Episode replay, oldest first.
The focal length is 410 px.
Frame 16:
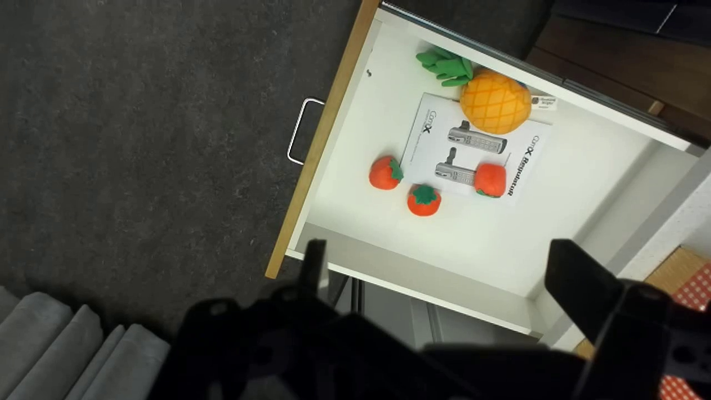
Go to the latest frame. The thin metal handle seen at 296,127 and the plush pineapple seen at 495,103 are 95.3cm apart.
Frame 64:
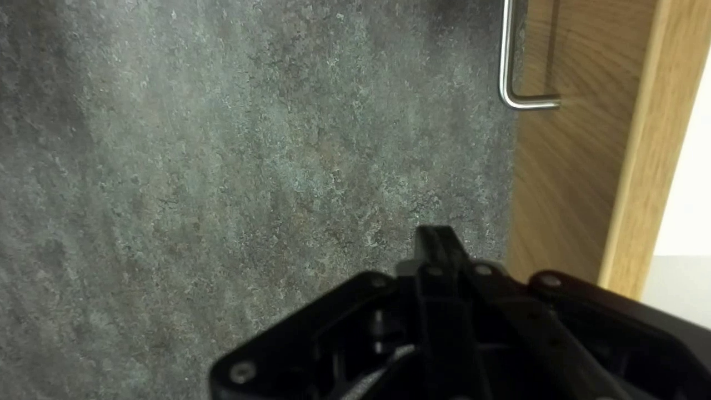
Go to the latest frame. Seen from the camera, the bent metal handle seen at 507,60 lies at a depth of 20.7cm.
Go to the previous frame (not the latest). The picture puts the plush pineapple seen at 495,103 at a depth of 54.7cm.
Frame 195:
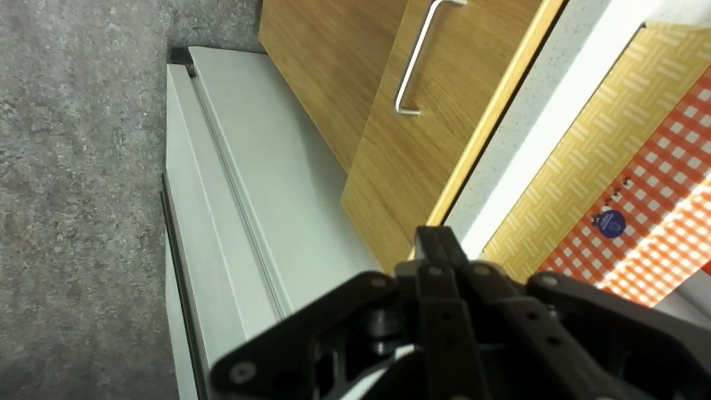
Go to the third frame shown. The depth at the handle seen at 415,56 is 34.8cm.
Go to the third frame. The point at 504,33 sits 30.2cm from the camera.
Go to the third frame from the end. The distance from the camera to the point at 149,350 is 184.4cm.
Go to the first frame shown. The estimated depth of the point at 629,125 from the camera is 54.2cm.
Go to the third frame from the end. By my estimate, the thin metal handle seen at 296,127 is 140.7cm from the camera.
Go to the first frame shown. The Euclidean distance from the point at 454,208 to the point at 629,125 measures 28.0cm.
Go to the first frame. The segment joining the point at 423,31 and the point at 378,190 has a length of 28.0cm.
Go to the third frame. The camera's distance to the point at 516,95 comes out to 31.8cm.
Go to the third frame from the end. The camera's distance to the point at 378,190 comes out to 69.9cm.
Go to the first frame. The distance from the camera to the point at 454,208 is 70.9cm.
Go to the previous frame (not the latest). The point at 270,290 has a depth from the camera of 133.1cm.
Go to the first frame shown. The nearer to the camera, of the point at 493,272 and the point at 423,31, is the point at 423,31.
